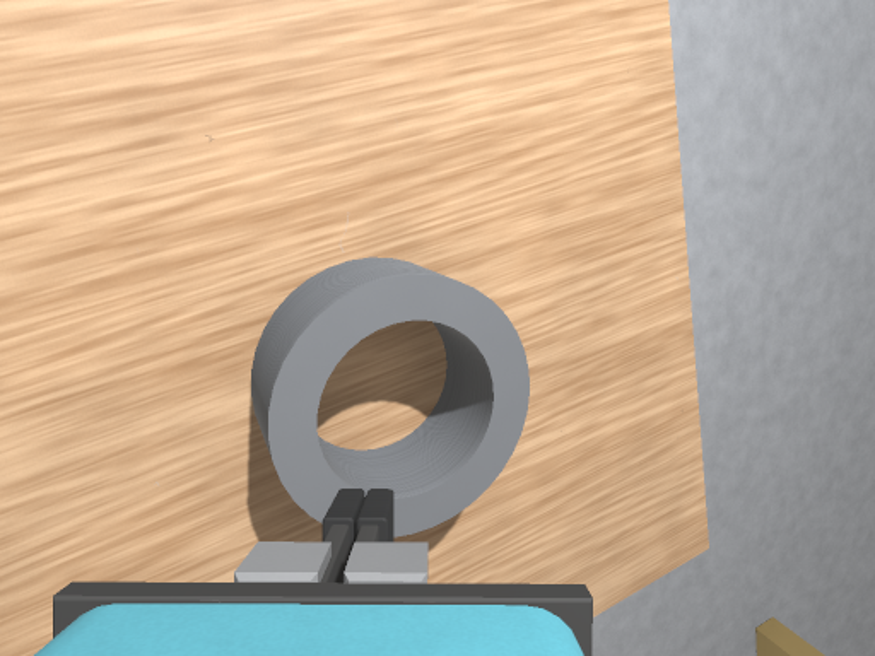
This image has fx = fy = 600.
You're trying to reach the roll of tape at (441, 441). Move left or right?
Confirmed: right.

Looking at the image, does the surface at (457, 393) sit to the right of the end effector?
yep

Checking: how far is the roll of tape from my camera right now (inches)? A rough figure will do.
Depth: 11 inches.

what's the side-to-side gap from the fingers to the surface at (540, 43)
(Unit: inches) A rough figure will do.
3 inches to the right.

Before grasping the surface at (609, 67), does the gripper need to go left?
nope

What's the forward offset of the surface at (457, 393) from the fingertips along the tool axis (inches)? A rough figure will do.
5 inches along the approach axis.

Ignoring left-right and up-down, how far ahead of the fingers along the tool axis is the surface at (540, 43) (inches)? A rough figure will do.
It's 5 inches.

